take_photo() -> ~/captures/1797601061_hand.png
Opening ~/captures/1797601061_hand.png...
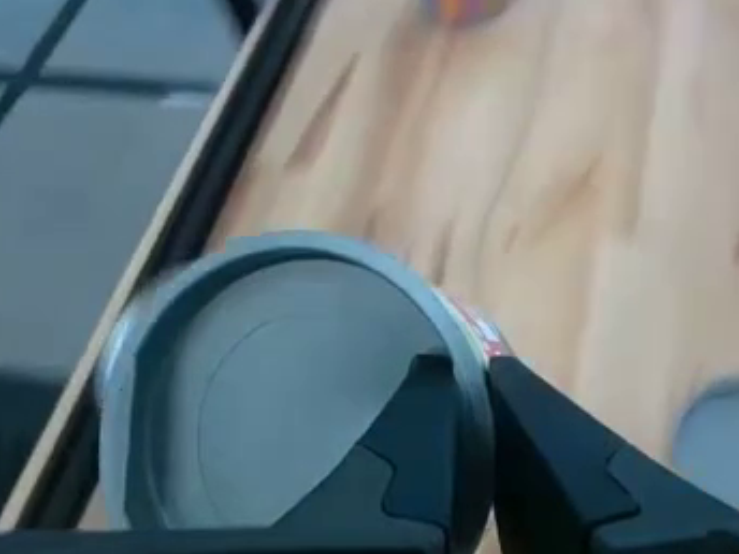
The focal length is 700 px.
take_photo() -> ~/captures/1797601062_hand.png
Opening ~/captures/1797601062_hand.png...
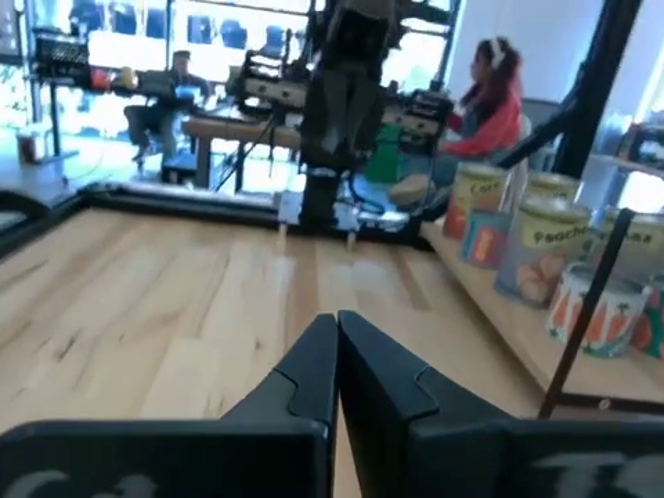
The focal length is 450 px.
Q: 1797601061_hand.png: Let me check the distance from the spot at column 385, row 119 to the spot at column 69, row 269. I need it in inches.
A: 53.0
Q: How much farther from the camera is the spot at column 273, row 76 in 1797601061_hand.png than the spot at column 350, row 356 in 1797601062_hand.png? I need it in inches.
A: 15.9
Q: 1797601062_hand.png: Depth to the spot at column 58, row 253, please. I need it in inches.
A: 19.9
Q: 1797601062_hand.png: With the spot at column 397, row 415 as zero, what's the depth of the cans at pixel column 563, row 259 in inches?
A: 14.9
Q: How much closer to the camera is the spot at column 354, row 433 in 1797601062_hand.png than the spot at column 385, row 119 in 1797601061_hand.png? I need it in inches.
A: 14.4
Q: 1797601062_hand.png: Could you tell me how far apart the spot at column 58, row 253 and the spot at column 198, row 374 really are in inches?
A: 11.2
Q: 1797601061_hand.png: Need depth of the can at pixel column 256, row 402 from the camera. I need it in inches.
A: 4.6
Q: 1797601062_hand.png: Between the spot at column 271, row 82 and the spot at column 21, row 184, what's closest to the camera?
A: spot at column 271, row 82
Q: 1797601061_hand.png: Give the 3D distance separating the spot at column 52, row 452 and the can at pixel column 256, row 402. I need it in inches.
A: 11.7
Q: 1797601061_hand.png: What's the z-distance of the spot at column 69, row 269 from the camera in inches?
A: 63.3
